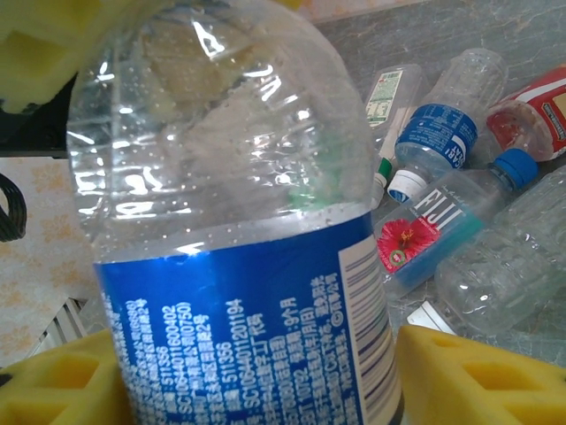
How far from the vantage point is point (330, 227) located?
6.1 cm

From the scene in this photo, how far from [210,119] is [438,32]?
0.50m

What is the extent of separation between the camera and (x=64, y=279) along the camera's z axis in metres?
0.67

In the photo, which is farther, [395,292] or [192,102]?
[395,292]

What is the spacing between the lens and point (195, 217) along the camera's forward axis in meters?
0.06

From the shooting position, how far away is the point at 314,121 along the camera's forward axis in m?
0.07

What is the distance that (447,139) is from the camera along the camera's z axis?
30.1 cm

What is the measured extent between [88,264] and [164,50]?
74.0 cm

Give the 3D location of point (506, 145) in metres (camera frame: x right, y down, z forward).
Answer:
(0.194, -0.056, 0.302)

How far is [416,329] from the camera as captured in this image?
3.33 inches

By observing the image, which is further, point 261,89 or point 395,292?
point 395,292

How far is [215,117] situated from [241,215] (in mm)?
20

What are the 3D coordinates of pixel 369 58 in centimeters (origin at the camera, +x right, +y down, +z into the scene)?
(12.4, -22.6, 51.7)

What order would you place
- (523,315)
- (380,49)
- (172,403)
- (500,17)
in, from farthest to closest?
(380,49)
(500,17)
(523,315)
(172,403)

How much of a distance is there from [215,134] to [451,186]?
0.26 metres

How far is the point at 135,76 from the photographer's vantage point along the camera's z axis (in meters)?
0.07

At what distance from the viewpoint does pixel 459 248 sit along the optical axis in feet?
0.82

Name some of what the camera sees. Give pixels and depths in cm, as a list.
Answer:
- slick blue printed label (248, 336): 5.4 cm
